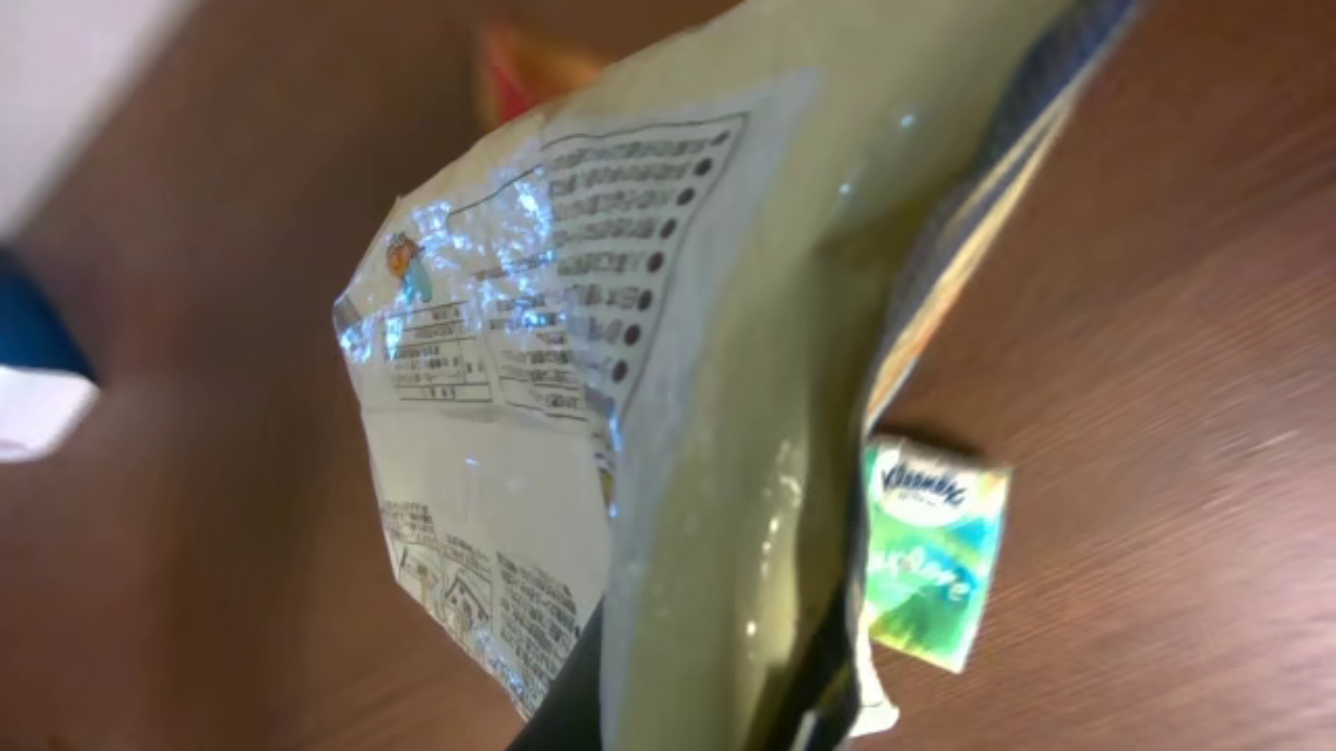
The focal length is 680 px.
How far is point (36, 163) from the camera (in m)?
0.436
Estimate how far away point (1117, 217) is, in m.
0.245
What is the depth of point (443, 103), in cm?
34.3
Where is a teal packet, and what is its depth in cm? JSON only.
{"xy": [934, 493], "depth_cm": 26.0}
